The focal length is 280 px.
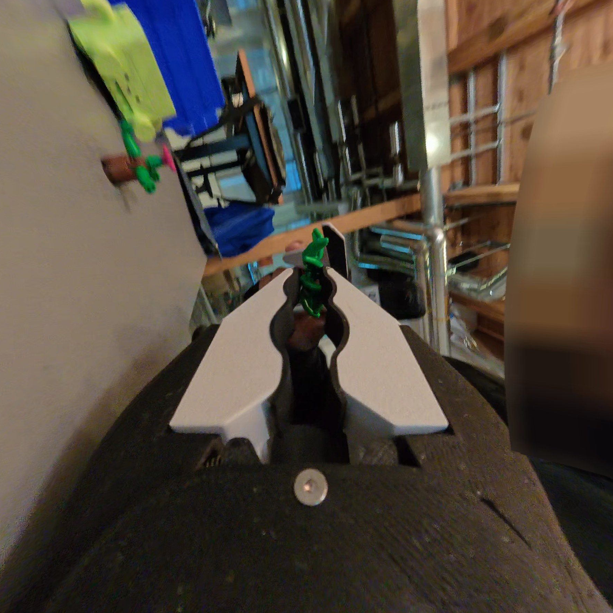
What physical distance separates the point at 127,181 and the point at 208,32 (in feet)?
13.12

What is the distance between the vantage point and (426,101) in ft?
7.49

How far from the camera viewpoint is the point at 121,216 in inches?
6.56

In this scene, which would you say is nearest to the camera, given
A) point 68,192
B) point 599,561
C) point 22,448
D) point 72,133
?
point 22,448

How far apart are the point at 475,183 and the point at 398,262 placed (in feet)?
3.99

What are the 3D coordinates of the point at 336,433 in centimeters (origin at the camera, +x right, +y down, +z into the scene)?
(3.1, 12.6, 27.8)

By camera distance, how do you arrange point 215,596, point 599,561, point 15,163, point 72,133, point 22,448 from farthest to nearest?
point 599,561
point 72,133
point 15,163
point 22,448
point 215,596

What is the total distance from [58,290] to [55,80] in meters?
0.13

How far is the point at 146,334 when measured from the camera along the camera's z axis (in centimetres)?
14.7

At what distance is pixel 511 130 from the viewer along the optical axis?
2.46 metres

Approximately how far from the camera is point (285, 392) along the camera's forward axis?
0.239 ft

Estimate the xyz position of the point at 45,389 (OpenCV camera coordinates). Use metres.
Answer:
(-0.068, 0.022, 0.076)

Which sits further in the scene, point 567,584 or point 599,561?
point 599,561

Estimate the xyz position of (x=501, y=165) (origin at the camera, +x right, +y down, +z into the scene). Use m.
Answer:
(1.936, -1.387, 2.614)

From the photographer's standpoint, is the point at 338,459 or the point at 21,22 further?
the point at 338,459

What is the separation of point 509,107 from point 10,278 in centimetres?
353.2

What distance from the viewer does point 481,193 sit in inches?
101.08

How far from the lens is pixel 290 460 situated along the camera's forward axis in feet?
0.76

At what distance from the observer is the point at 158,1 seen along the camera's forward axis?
30.0 centimetres

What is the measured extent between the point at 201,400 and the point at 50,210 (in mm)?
93

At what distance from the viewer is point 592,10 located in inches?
67.65

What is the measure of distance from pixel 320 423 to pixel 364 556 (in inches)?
10.90

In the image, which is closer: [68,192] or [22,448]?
[22,448]
